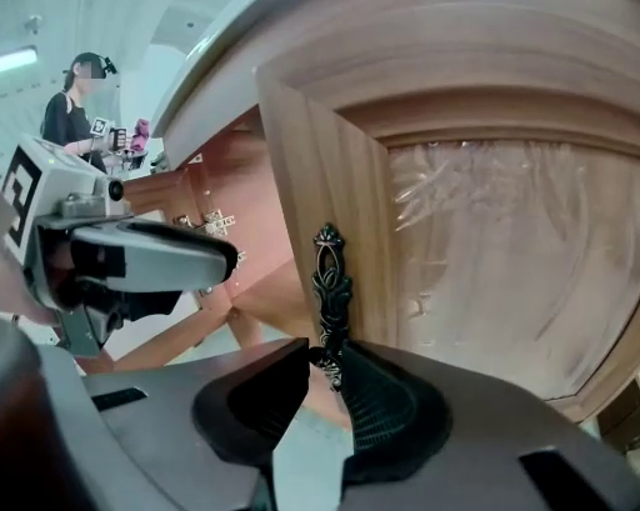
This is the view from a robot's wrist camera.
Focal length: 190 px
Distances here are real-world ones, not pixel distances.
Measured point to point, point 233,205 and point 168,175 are 13.6 centimetres apart.
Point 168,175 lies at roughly 23.6 centimetres from the camera.
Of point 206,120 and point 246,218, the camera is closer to point 206,120.
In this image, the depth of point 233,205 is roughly 35.4 centimetres.
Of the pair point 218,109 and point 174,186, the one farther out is point 174,186.
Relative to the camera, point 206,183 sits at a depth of 30.2 centimetres.
